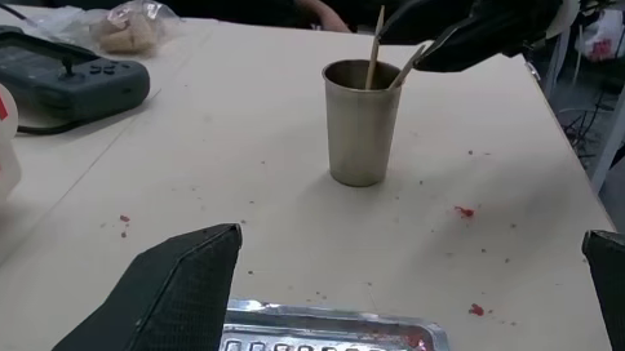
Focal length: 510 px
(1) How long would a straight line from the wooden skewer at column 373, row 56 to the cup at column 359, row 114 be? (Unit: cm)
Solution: 4.3
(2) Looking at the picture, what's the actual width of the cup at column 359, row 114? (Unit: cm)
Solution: 4.9
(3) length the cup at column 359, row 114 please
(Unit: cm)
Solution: 9.5
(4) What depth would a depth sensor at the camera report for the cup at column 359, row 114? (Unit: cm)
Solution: 35.6
